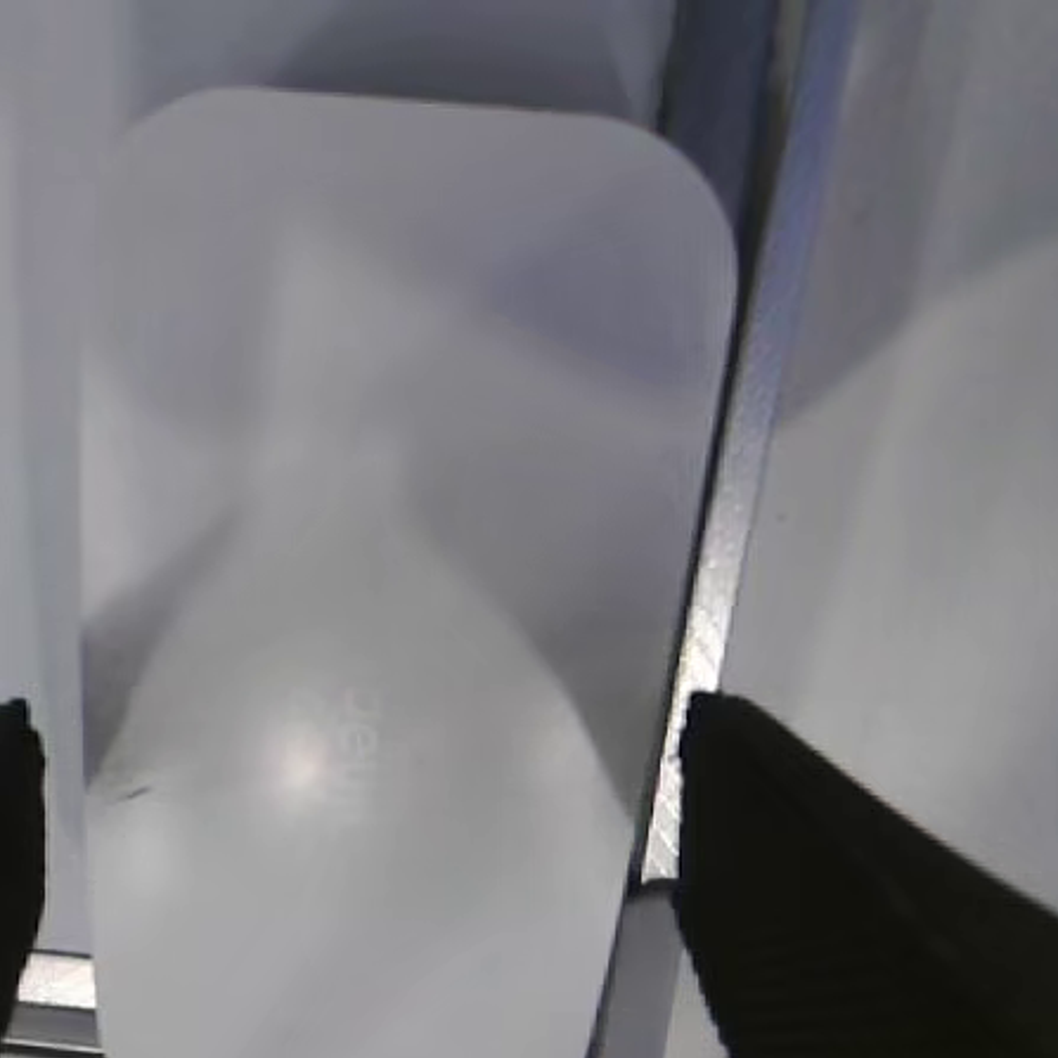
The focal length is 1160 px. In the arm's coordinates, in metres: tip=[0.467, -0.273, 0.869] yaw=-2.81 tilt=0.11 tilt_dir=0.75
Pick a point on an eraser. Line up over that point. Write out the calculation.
Eraser: at (396, 595)
Going straight down, the gripper lands at: (359, 730)
Error right in the picture ≈ 0.003 m
Error up in the picture ≈ 0.016 m
Picture right, in the arm's axes = (cos(yaw), sin(yaw)) = (cos(-2.81), sin(-2.81)) = (-0.946, -0.326)
Picture up, in the arm's axes = (-sin(yaw), cos(yaw)) = (0.326, -0.946)
Move = error right × picture right + error up × picture up = 0.003 × (-0.946, -0.326) + 0.016 × (0.326, -0.946) = (0.002, -0.016) m
Target = tip + move = (0.467, -0.273) + (0.002, -0.016) = (0.469, -0.289) m
Length of the move = √(0.002² + (-0.016)²) = 0.016 m
Lined up before the move (within 0.02 m)? 0.016 < 0.02, so yes
